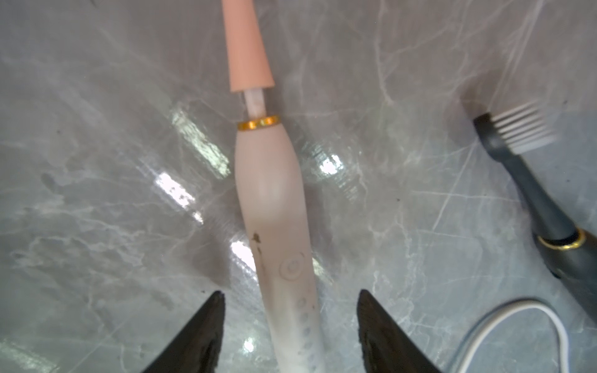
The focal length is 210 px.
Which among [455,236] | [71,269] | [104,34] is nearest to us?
[104,34]

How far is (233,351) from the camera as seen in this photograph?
11.7 centimetres

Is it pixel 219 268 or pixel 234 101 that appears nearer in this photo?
pixel 234 101

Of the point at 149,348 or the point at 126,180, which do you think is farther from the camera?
the point at 149,348

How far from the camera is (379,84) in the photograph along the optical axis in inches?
3.28

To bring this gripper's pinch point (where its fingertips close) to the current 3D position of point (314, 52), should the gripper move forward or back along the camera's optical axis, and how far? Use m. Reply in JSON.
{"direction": "back", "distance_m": 0.018}

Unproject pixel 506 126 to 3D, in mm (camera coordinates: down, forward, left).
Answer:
(-20, 78, -80)

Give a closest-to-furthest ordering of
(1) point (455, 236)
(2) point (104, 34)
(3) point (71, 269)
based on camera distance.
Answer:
(2) point (104, 34) < (3) point (71, 269) < (1) point (455, 236)

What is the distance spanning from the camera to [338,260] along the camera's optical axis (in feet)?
0.35

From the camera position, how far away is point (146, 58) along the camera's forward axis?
0.07m

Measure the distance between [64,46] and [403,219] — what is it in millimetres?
147

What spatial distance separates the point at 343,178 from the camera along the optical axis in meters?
0.09

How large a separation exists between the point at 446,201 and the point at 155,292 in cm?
14.8

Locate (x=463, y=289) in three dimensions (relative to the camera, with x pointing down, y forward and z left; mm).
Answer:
(60, 125, -103)

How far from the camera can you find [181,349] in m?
0.06

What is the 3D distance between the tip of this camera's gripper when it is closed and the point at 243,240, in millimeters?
34

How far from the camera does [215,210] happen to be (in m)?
0.09

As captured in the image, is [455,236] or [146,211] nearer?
[146,211]

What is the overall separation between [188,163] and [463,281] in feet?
0.53

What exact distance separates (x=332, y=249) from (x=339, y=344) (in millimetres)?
64

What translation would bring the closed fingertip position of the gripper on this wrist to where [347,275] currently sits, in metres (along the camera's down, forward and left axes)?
(-0.005, 0.015, -0.029)

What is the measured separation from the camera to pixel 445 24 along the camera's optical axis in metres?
0.08

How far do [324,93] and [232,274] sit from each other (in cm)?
8.8

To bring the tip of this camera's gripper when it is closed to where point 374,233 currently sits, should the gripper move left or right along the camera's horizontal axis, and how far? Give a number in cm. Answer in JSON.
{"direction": "right", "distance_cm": 4.1}

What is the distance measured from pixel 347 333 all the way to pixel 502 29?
155 mm

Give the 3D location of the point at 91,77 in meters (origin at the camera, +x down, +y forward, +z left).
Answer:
(-0.034, 0.071, 0.068)

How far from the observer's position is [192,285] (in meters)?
0.10
